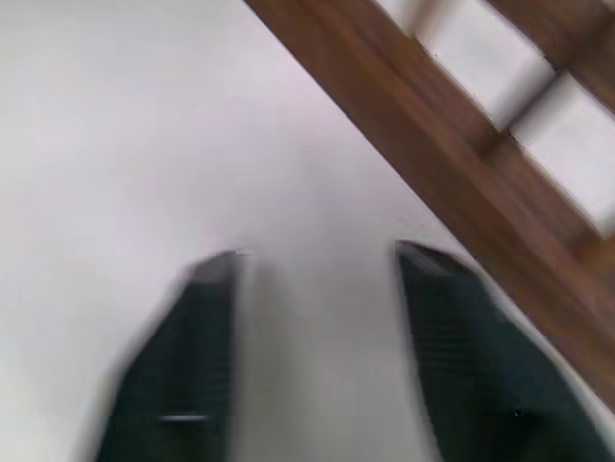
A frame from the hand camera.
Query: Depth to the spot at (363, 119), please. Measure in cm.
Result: 15.7
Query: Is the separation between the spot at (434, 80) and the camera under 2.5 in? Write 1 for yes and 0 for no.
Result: 0
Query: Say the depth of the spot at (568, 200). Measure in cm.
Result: 14.1
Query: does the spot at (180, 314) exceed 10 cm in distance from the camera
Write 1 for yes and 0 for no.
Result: 0
